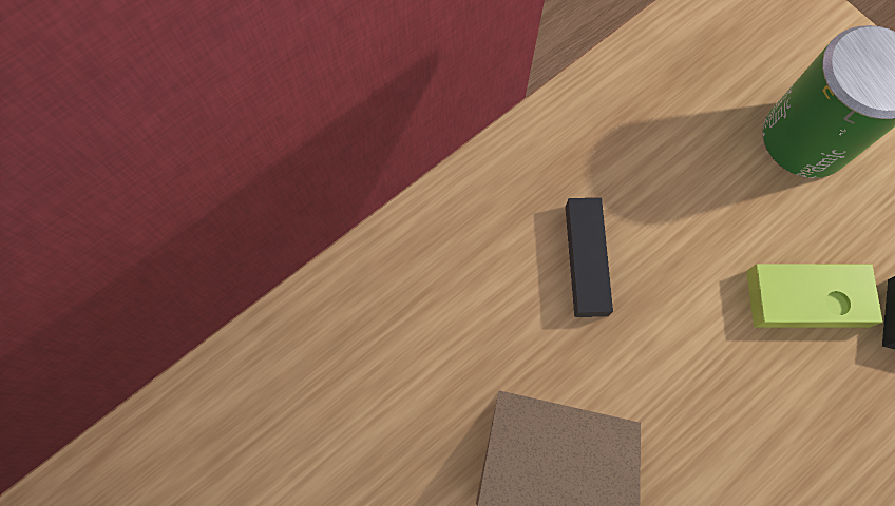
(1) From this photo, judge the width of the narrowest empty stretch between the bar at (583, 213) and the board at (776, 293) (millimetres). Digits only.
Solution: 111
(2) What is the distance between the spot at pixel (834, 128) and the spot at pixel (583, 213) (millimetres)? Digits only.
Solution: 187
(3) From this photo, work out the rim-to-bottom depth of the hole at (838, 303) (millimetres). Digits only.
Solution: 5
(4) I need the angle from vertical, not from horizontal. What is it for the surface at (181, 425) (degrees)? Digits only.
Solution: 90
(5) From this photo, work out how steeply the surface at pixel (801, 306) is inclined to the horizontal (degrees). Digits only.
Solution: 0
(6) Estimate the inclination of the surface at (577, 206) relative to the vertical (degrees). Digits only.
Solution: 90
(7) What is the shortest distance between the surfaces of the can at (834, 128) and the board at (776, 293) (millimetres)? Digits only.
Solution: 77
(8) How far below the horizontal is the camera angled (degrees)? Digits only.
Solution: 73
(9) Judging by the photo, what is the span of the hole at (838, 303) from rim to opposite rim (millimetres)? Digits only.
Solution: 19
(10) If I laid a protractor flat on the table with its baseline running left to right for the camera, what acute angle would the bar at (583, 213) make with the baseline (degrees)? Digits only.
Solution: 88
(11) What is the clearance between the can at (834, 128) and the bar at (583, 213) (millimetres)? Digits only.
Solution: 150
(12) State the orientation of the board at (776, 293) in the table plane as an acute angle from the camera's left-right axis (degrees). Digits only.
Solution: 0
